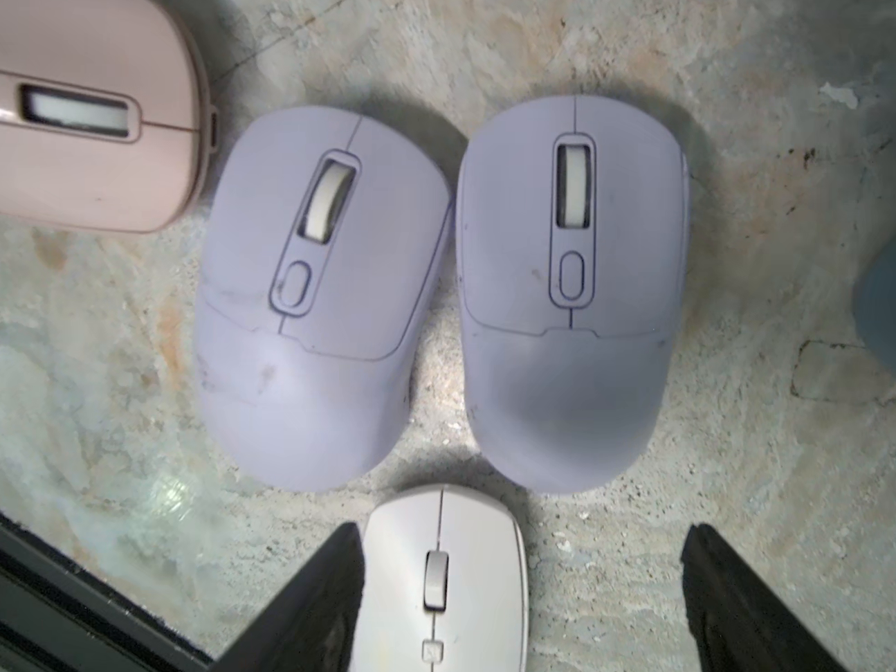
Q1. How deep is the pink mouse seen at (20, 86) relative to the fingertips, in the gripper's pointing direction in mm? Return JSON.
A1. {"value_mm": 48}

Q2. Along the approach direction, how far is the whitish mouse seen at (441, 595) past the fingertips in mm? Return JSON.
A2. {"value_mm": 27}

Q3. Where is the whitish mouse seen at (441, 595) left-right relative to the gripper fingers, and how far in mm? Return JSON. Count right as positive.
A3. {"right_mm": -23}

